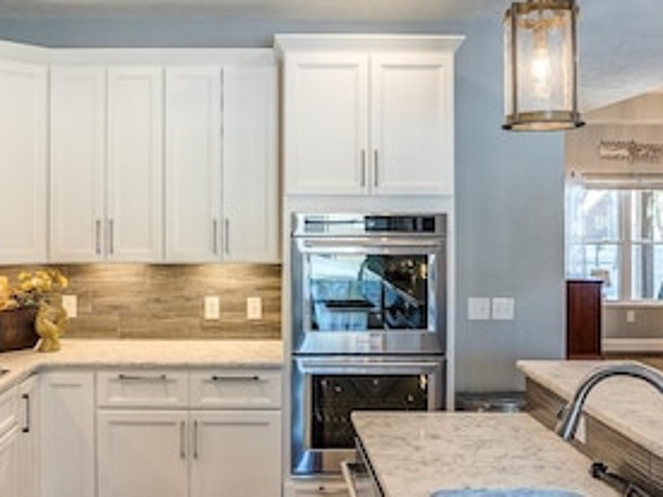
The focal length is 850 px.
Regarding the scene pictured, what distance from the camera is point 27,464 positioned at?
384cm

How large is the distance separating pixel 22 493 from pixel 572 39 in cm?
299

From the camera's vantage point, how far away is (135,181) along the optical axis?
4373 mm

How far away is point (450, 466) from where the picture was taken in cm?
241

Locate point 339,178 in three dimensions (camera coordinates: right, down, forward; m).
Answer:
(0.03, -0.33, 4.19)

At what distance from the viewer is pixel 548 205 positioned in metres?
4.74

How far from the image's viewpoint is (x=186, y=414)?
408 cm

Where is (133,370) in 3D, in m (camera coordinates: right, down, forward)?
(-0.96, 0.60, 4.05)

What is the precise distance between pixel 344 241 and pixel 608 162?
754 centimetres

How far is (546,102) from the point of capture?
2.65 metres

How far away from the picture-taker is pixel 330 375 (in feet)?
13.5

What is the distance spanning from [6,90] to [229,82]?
1123mm

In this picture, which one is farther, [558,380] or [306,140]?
[306,140]

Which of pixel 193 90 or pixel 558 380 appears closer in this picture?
pixel 558 380

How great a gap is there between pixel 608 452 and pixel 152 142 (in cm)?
280

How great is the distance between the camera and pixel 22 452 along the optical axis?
377 centimetres

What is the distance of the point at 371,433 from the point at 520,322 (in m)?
2.15

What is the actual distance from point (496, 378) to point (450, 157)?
50.3 inches

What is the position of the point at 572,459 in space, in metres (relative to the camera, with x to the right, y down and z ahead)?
(0.71, 0.63, 2.55)

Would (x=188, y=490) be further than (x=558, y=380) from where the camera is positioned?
Yes

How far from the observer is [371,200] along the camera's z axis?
420 cm
